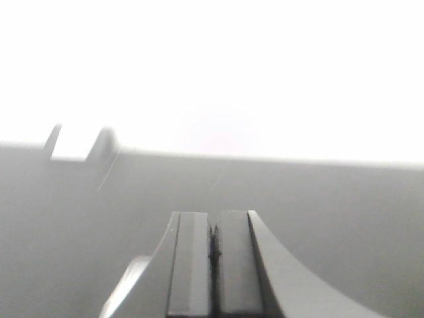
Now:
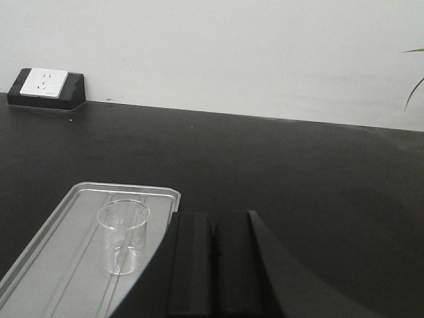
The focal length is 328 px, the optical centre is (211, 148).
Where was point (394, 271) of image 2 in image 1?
out of view
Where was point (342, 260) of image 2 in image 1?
out of view
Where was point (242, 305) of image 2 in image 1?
on the gripper
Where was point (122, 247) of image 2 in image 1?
out of view
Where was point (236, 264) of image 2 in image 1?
on the gripper
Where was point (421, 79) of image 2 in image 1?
out of view
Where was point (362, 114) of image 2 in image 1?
[371, 165]
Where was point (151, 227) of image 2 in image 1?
out of view
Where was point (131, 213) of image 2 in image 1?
out of view
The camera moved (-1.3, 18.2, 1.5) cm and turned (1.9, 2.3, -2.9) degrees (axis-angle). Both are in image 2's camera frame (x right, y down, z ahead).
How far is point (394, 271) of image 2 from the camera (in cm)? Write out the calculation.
In image 1: out of view, so can't triangulate
Depth by eye ≈ 37.8 cm
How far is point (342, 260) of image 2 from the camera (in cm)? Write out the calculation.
In image 1: out of view, so can't triangulate
Depth by eye ≈ 38.6 cm
